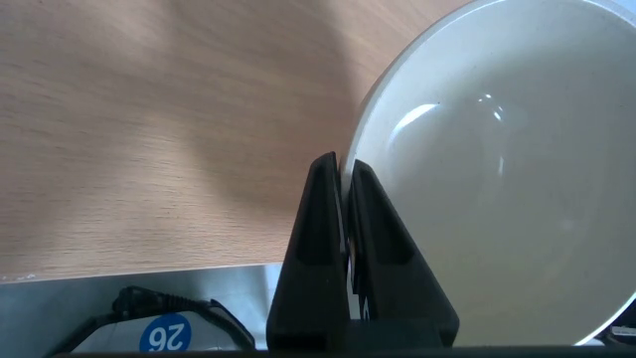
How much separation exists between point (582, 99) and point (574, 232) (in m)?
0.06

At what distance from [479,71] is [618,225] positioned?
0.09 meters

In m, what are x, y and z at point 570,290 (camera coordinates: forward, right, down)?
(0.147, 0.117, 0.050)

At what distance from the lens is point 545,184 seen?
15.9 centimetres

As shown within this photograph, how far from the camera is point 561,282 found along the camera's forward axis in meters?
0.15

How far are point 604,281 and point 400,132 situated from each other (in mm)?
111

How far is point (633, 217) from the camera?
0.448 ft

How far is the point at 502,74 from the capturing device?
0.14 m

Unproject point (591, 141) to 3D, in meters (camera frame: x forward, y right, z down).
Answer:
(0.147, 0.126, -0.019)

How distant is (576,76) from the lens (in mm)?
138

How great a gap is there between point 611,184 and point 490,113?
60 mm

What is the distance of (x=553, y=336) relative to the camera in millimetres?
140

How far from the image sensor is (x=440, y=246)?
16.4 cm

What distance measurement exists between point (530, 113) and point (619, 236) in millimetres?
66

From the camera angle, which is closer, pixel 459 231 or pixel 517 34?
pixel 517 34

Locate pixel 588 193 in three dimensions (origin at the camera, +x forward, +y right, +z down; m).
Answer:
(0.151, 0.128, 0.005)

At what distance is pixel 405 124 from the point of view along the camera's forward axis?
0.494ft

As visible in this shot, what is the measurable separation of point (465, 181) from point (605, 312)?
0.256ft

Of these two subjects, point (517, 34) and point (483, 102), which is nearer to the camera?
point (517, 34)

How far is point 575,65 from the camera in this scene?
13.5 cm
